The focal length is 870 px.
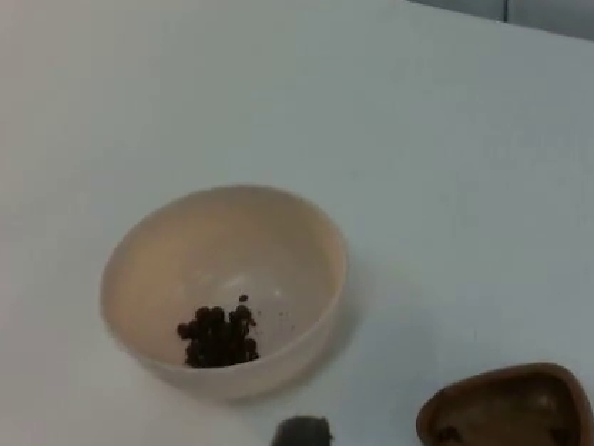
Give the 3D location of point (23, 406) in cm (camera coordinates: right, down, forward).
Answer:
(-16.7, 11.3, 54.2)

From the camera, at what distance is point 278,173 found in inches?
26.23

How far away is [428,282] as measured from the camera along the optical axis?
571 millimetres

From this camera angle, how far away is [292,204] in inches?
21.35

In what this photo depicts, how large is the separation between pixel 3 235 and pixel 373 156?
0.28 meters

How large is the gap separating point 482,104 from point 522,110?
0.03 m

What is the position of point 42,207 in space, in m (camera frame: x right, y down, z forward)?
(-0.192, -0.012, 0.671)

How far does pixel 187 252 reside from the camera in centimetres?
56.6

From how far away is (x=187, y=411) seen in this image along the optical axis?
52.3 cm

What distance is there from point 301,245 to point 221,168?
0.15 m

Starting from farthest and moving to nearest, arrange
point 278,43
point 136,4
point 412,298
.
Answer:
point 136,4 → point 278,43 → point 412,298

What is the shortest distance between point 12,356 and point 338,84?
0.34m

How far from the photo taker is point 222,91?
0.75 meters

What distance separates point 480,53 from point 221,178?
25.5 centimetres

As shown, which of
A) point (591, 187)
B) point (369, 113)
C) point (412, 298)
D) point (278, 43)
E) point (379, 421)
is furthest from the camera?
point (278, 43)

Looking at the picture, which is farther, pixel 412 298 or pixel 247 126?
pixel 247 126

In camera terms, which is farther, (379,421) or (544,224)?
(544,224)

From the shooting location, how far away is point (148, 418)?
1.718 ft

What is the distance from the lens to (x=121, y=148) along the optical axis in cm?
71.0

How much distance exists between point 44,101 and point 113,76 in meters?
0.06

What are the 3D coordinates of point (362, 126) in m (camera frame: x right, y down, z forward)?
(0.052, -0.078, 0.694)

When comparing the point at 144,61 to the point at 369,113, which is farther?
the point at 144,61

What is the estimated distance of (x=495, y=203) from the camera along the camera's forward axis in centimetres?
61.5
